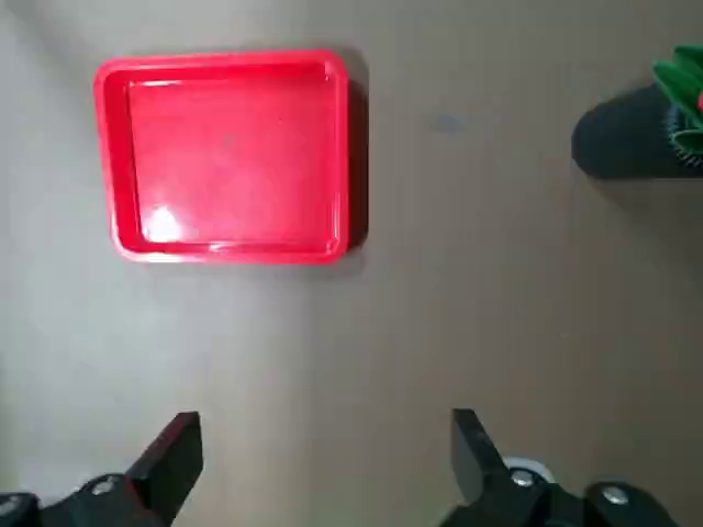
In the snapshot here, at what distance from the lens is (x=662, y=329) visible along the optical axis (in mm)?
553

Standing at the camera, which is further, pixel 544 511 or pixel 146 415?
pixel 146 415

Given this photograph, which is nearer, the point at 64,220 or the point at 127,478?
the point at 127,478

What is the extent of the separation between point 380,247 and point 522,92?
26.0 centimetres

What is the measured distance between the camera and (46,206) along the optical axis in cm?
61.3

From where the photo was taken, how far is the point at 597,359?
0.57 m

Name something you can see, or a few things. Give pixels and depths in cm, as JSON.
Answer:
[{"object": "tray", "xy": [231, 165], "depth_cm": 57.2}]

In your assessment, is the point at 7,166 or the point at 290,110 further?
the point at 7,166

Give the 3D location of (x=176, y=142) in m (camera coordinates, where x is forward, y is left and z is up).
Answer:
(0.575, 0.240, 0.168)

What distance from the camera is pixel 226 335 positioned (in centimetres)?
62.1

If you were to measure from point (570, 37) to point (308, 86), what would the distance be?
322mm

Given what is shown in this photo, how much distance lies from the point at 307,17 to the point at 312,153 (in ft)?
0.55

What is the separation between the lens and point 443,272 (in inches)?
22.45

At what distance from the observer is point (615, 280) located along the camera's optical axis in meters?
0.55

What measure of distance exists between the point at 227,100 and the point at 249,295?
0.871 feet

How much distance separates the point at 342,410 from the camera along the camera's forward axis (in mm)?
623

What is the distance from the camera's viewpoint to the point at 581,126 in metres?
0.50

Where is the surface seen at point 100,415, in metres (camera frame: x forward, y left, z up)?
(0.669, 0.400, -0.238)
